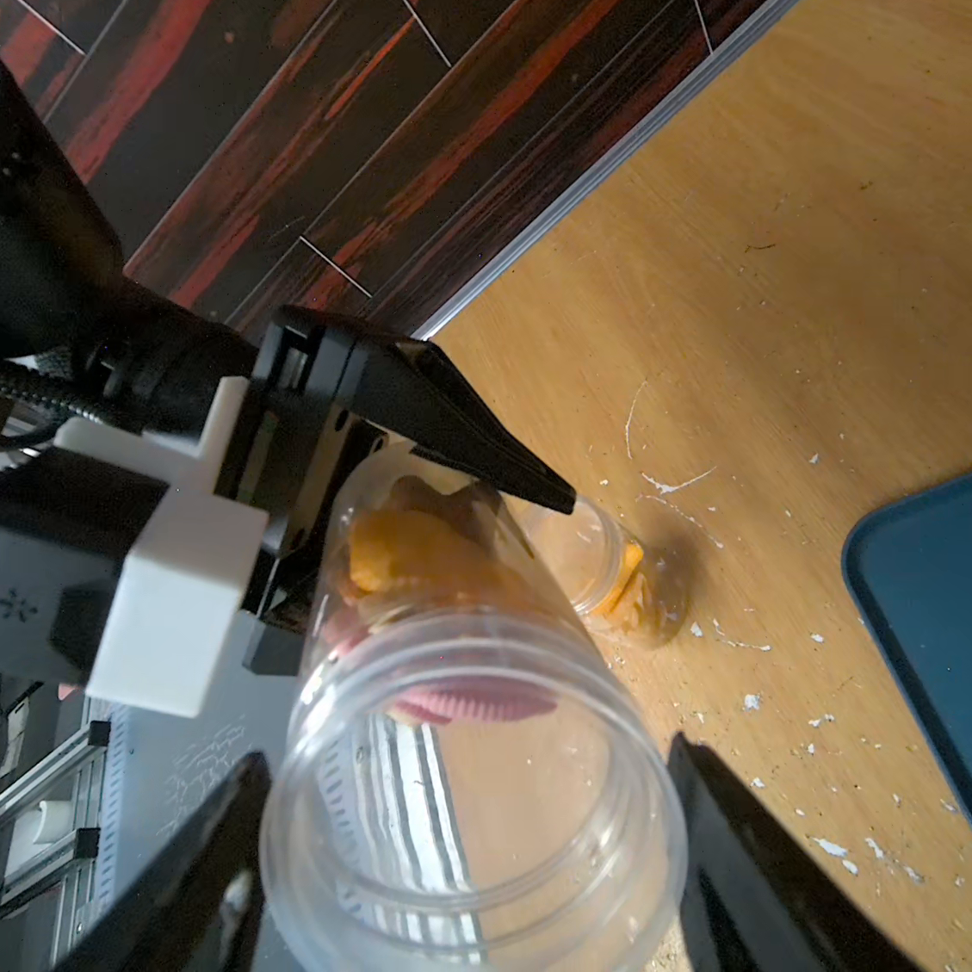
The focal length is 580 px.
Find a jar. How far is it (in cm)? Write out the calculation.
Location: (443, 848)
Opposite edges: (294, 709), (634, 709)
Size in the image = 634 - 294 = 340 px
True size ≈ 5.1 cm
Distance = focal length · true size / size in the image = 580 · 5.1 / 340 = 8.7 cm
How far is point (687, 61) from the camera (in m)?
0.627
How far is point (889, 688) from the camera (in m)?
0.314
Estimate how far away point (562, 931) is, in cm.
8.6
